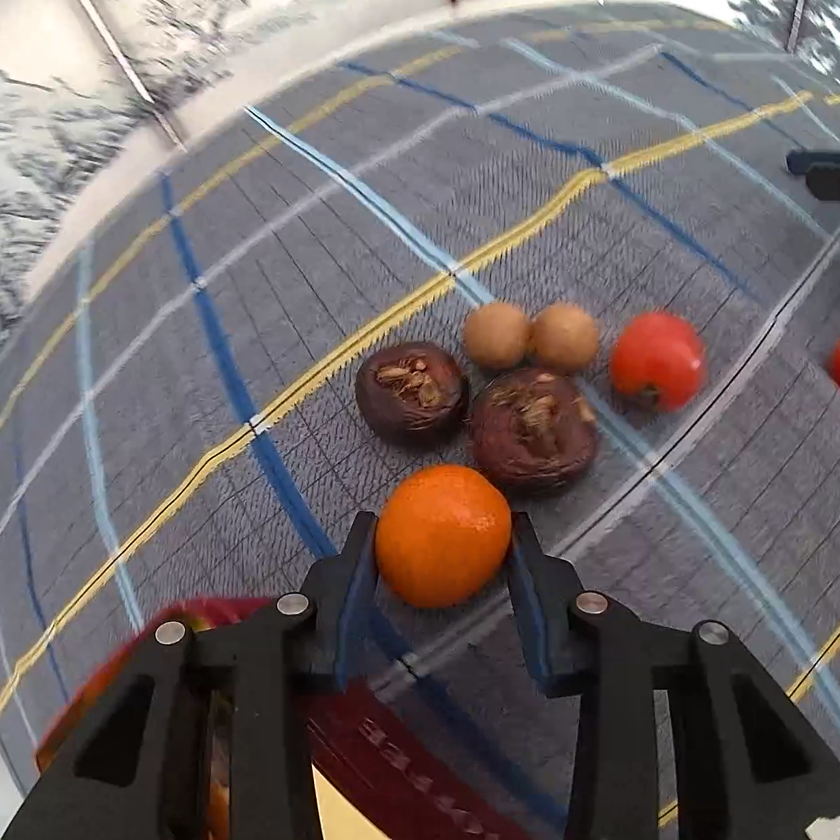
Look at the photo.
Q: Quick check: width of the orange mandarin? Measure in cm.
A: 3.5 cm.
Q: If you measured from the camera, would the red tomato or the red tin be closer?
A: The red tin.
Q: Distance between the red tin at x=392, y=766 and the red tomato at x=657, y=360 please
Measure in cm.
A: 14.3 cm.
